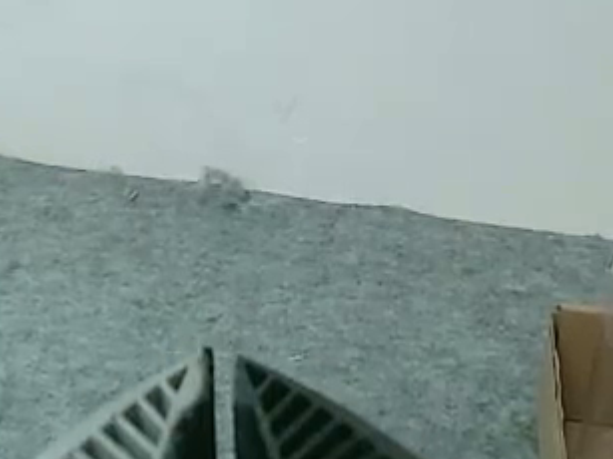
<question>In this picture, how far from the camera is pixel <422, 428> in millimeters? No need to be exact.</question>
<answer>About 356 millimeters.</answer>
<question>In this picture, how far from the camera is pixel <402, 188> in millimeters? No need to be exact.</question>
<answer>About 509 millimeters.</answer>
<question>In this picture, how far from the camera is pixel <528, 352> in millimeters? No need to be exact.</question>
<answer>About 399 millimeters.</answer>
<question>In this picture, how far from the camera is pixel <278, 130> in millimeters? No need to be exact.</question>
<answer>About 512 millimeters.</answer>
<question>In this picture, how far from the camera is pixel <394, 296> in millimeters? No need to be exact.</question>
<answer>About 437 millimeters.</answer>
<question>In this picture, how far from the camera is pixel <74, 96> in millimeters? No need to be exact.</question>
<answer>About 538 millimeters.</answer>
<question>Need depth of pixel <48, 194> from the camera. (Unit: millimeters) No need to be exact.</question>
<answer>About 528 millimeters.</answer>
